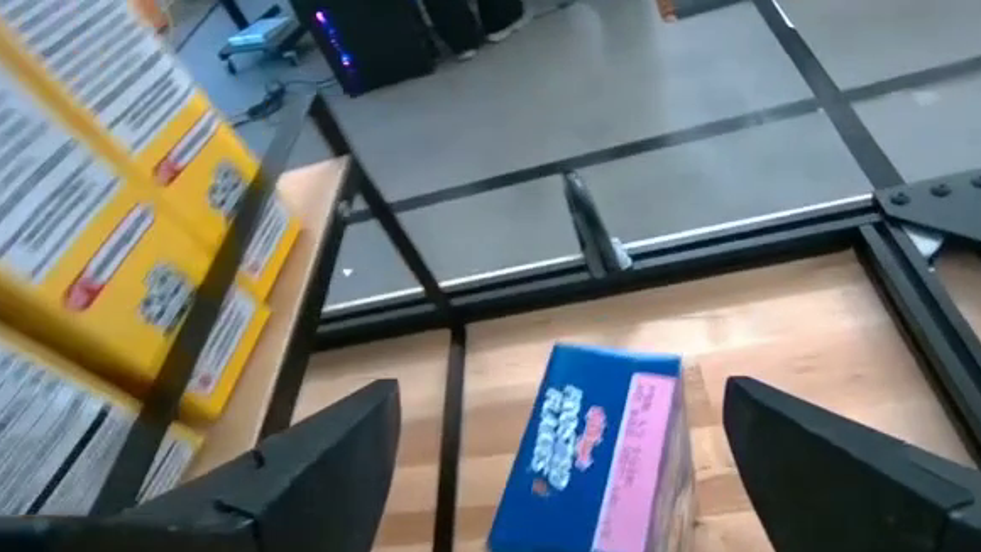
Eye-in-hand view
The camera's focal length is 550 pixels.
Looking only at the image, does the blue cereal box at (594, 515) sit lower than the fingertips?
yes
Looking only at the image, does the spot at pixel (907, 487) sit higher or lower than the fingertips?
lower
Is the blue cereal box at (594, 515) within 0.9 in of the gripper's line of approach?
no
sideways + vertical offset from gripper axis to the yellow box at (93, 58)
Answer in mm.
123 mm left, then 66 mm up
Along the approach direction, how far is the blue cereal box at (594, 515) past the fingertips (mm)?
about 23 mm
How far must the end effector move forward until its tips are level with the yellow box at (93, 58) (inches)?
about 2.4 in
